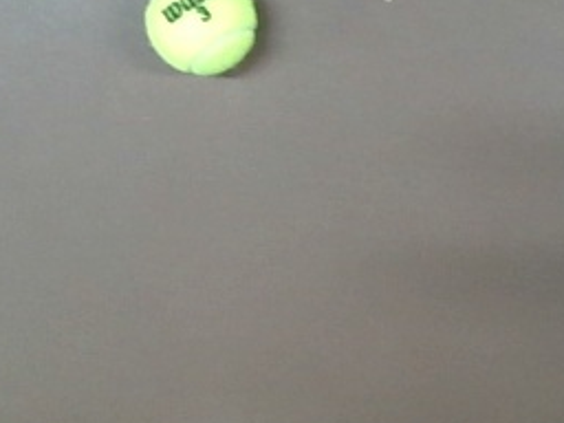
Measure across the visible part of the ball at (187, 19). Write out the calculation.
Actual span: about 6.9 cm
Edge pixels: (146, 19), (256, 19)
Apparent span = 256 - 146 = 110 px
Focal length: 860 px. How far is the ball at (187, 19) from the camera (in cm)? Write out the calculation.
Depth = focal length * actual span / apparent span = 860 * 6.9 / 110 = 53.9 cm
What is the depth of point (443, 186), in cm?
59.5
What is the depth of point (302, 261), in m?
0.605
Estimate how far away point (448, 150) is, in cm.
59.1
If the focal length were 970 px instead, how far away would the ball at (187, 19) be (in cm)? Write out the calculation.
Depth = focal length * actual span / apparent span = 970 * 6.9 / 110 = 60.8 cm
